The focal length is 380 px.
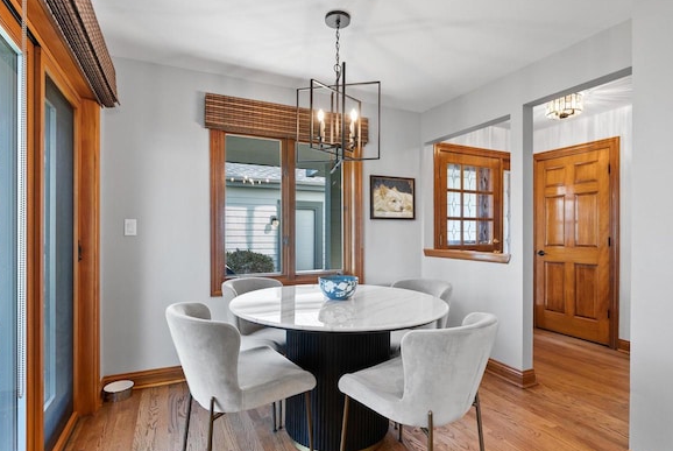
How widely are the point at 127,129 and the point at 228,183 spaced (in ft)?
2.65

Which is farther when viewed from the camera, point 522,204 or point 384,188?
point 384,188

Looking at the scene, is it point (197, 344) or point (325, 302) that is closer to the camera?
point (197, 344)

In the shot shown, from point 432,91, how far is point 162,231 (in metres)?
2.54

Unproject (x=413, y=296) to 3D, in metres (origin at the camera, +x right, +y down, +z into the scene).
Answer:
(0.46, 0.42, 2.25)

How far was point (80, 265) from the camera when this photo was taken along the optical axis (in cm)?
238

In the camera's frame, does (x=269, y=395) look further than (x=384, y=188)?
No

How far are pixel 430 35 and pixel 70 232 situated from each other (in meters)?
2.49

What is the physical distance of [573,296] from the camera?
4.11 metres

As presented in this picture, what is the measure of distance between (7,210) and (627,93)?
435 cm

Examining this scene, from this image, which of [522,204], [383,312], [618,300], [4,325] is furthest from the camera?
[618,300]

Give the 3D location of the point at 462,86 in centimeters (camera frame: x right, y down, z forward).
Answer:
(109, -119, 330)

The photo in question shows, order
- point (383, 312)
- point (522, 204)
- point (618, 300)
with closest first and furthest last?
point (383, 312) → point (522, 204) → point (618, 300)

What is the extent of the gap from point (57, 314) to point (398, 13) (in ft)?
8.18

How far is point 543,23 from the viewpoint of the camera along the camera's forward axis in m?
2.28

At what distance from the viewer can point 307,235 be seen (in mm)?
3540

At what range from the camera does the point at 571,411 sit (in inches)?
94.2

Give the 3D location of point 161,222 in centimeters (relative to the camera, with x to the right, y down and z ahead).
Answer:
(-130, -2, 286)

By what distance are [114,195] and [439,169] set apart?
9.81 feet

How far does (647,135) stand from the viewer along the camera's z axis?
1723 mm

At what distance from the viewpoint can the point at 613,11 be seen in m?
2.14

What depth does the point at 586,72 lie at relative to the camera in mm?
2449

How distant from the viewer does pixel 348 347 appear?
1.92 meters
